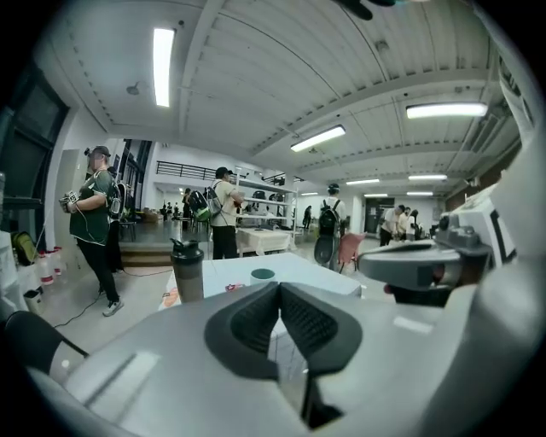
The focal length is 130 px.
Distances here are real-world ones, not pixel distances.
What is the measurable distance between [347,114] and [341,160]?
1.761 m

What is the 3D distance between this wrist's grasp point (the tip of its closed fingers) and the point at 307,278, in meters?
0.570

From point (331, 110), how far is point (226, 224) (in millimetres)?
2319

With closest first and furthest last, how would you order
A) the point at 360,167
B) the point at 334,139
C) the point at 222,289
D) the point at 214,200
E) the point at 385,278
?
the point at 385,278 → the point at 222,289 → the point at 214,200 → the point at 334,139 → the point at 360,167

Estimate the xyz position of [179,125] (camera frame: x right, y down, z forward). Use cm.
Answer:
(-186.0, -176.1, 182.9)

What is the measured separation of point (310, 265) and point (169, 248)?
9.586ft

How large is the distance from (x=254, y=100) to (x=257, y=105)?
12.1 cm

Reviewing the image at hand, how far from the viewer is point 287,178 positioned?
430.1cm

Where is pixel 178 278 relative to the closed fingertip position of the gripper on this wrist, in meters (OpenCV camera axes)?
(-0.263, 0.107, 0.162)

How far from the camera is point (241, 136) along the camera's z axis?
2.710 m

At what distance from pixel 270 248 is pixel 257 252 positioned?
0.217 meters

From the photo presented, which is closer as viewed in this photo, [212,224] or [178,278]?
[178,278]

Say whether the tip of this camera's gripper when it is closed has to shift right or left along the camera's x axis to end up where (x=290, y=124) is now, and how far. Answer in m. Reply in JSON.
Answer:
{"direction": "right", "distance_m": 0.272}

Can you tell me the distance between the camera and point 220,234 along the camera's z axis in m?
1.657

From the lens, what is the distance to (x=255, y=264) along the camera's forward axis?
0.743 m

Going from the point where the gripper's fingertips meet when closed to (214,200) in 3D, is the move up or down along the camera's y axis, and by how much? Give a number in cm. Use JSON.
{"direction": "up", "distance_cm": 27.2}

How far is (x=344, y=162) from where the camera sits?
3.318 m

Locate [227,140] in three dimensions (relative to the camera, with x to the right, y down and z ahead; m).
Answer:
(-1.235, -1.945, 2.872)

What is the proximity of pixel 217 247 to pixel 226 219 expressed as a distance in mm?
439

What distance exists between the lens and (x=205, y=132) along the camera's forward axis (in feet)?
8.072

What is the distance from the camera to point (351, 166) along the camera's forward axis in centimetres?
359.6

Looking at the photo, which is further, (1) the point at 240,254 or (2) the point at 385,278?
(1) the point at 240,254

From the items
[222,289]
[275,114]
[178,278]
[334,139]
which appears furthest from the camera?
[334,139]

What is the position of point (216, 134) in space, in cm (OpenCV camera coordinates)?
(-141.5, -195.8, 258.5)

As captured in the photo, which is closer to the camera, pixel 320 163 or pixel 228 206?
pixel 228 206

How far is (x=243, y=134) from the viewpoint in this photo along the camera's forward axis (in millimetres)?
2636

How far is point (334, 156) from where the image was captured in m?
3.355
